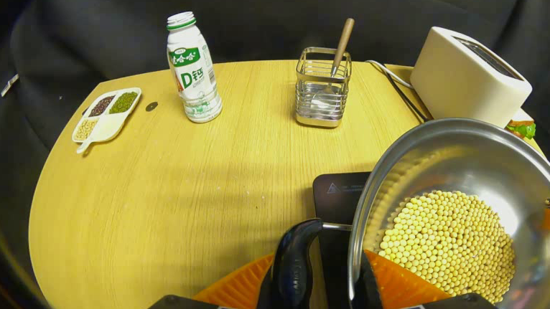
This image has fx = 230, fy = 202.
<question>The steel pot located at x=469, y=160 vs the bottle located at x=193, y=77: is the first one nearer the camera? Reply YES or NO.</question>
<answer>YES</answer>
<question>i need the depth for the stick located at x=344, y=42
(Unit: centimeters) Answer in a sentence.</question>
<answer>The estimated depth of the stick located at x=344, y=42 from the camera is 31.0 cm.</answer>
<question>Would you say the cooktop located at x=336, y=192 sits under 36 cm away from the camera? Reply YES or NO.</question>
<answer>YES</answer>
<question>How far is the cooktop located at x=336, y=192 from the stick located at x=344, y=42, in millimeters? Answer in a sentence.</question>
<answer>The distance of the cooktop located at x=336, y=192 from the stick located at x=344, y=42 is about 266 mm.</answer>
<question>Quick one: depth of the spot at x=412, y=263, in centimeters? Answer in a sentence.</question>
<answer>Relative to the camera, the spot at x=412, y=263 sits at a depth of 15.3 cm.</answer>
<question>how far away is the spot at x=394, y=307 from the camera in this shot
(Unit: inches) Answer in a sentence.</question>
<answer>The estimated depth of the spot at x=394, y=307 from the camera is 2.5 in.</answer>
